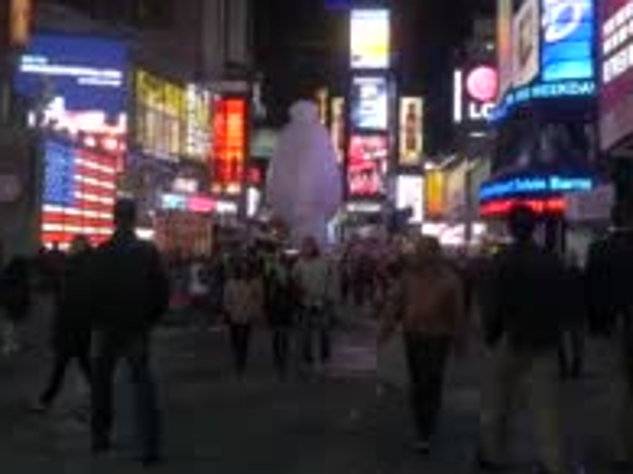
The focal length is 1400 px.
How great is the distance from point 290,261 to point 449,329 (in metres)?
10.7

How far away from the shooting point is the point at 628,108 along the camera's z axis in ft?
163

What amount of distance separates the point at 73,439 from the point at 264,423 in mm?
2106

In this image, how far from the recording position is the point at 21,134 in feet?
116

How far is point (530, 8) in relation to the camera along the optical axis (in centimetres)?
7639

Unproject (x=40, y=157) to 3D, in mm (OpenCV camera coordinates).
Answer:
(-7014, -2041, 36005)

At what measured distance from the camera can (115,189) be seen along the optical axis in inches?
1932

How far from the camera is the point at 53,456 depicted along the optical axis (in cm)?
1089

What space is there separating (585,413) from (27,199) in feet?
77.7

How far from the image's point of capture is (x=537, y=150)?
2511 inches

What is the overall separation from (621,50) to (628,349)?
162 ft

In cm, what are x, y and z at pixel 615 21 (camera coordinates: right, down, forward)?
(1203, -869, 5565)

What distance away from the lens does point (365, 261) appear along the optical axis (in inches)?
1753

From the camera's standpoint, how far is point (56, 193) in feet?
130

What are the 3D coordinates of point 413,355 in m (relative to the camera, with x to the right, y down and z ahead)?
(0.78, 0.94, 11.14)

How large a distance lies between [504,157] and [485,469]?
58.7 m

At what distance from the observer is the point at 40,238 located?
36.8m
